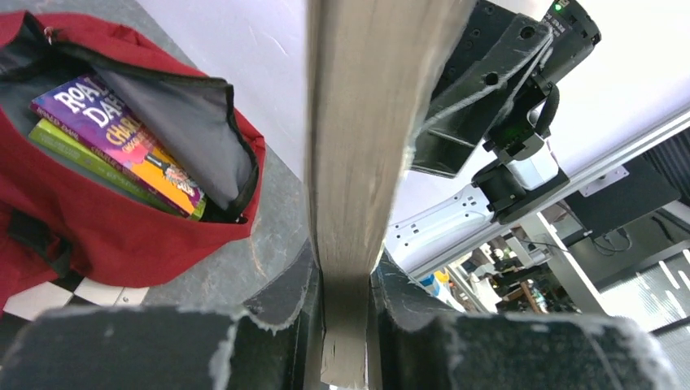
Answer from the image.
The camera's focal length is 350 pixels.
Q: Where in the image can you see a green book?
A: (69, 146)
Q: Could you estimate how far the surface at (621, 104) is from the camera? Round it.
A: 29 inches
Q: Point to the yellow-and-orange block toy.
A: There isn't a yellow-and-orange block toy in this view.
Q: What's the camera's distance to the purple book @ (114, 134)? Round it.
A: 16 inches
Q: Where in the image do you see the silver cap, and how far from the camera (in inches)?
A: I can't tell, because I don't see any silver cap.
